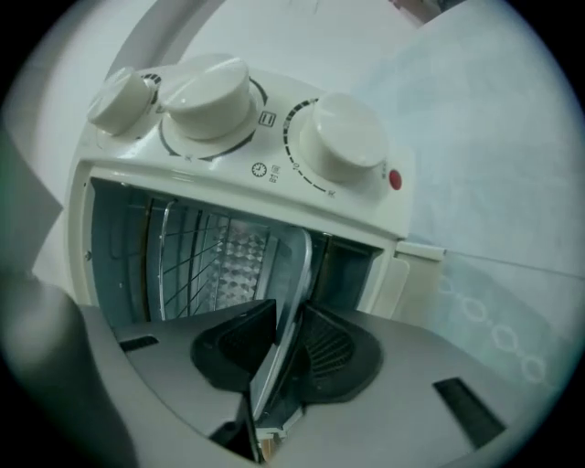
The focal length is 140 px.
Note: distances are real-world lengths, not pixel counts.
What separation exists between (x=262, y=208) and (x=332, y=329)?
7.6 cm

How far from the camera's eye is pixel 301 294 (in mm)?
92

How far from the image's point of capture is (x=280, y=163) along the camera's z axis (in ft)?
0.196

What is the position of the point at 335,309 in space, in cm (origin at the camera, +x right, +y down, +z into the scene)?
(3.0, 5.1, 8.1)

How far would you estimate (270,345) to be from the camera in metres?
0.090

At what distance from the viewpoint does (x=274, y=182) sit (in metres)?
0.060

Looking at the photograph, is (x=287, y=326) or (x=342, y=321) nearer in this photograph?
(x=342, y=321)

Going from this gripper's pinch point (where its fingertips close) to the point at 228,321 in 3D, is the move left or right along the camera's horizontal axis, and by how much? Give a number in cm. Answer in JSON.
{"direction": "left", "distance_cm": 2.4}

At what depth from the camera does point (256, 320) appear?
0.244 ft

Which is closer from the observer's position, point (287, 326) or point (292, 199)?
point (292, 199)

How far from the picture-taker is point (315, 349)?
7.4 cm

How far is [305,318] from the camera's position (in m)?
0.089

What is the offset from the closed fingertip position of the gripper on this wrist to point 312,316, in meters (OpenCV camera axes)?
(0.022, 0.004, -0.024)

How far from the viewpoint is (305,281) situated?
0.091 m

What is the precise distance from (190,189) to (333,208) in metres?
0.072

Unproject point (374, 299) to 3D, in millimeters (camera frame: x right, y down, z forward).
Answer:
(63, 51, 88)

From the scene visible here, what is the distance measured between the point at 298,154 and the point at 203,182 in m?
0.047

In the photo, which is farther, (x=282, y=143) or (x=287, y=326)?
(x=287, y=326)

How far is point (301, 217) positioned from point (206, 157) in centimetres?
5.3

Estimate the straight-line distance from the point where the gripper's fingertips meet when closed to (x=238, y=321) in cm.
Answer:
4.8

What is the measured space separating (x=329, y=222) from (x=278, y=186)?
3.3 cm

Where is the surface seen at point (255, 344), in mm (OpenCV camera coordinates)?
(-22, 72, 73)

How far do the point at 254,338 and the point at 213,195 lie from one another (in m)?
0.086

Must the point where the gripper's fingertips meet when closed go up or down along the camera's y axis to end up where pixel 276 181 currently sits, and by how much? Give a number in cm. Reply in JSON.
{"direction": "up", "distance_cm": 7.5}

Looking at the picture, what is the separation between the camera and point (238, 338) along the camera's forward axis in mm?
59
